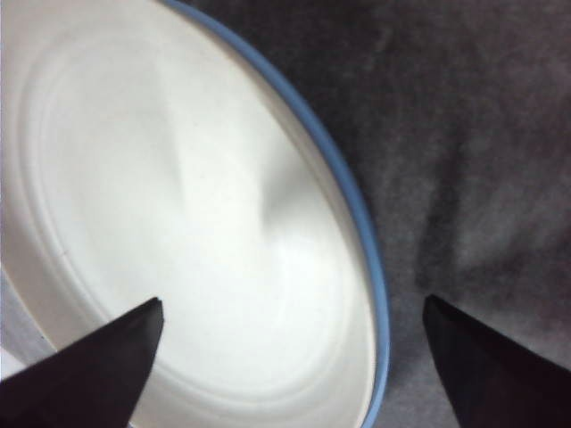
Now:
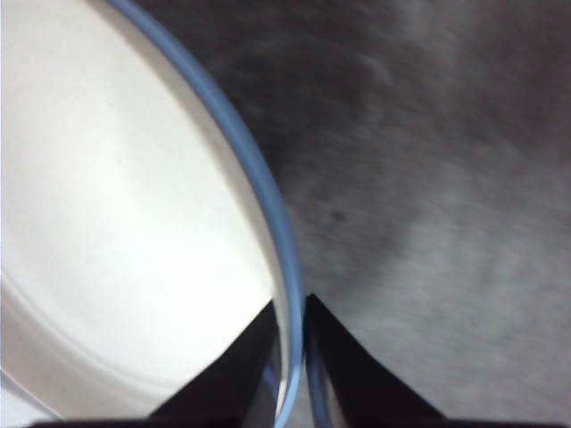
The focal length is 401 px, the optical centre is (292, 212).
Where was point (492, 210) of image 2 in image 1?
[529, 162]
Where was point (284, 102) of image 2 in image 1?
[273, 36]
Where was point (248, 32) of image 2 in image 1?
out of view
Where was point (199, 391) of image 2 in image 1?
on the gripper
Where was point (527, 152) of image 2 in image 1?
out of view
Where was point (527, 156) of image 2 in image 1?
out of view
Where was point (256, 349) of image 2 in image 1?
on the gripper
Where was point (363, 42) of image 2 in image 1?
out of view
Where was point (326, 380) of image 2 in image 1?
on the gripper
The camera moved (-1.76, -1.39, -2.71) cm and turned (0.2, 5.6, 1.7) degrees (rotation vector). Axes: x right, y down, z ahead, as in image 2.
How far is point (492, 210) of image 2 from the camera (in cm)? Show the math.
Same point in image 1: (529, 162)
Lens distortion: small
Without the rotation = (529, 162) rotated by (-0.2, -5.6, -1.7) degrees = (477, 160)
Shift in y = 160 - 210 = -50 px
Pixels from centre = 160 - 212 = -52 px
Depth = (focal length · move down - pixels from centre · move ahead) / shift = (401 · (-1.39) - (-52) · (-2.71)) / (-50) = (-557.39 - 140.92) / (-50) = -698.31 / (-50) = 14.0 cm
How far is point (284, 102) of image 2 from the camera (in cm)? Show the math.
Same point in image 1: (273, 36)
Lens distortion: small
Without the rotation = (273, 36) rotated by (-0.2, -5.6, -1.7) degrees = (228, 37)
Shift in y = 37 - 102 = -65 px
Pixels from centre = 37 - 212 = -175 px
Depth = (focal length · move down - pixels from centre · move ahead) / shift = (401 · (-1.39) - (-175) · (-2.71)) / (-65) = (-557.39 - 474.25) / (-65) = -1031.64 / (-65) = 15.9 cm
